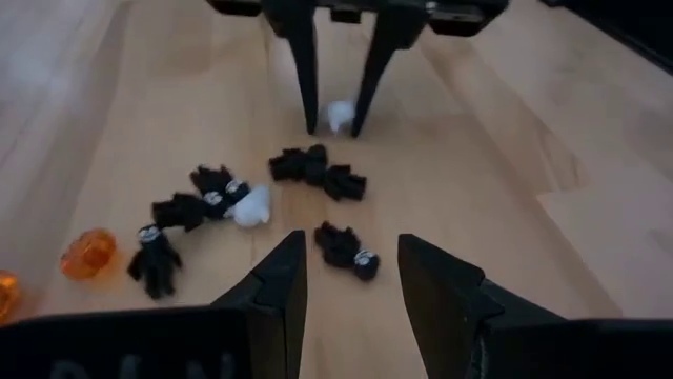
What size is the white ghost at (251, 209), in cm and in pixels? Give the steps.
True span ≈ 1.8 cm
Edges: (251, 191), (251, 226)
Span in pixels = 226 − 191 = 35 px
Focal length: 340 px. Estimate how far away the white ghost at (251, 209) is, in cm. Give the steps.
Depth = focal length × true span ÷ span in pixels = 340 × 1.8 ÷ 35 = 17.5 cm
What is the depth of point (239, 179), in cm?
19.1
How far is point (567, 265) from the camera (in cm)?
16.2
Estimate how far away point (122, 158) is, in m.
0.199
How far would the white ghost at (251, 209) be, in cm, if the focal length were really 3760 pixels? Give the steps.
Depth = focal length × true span ÷ span in pixels = 3760 × 1.8 ÷ 35 = 193.4 cm
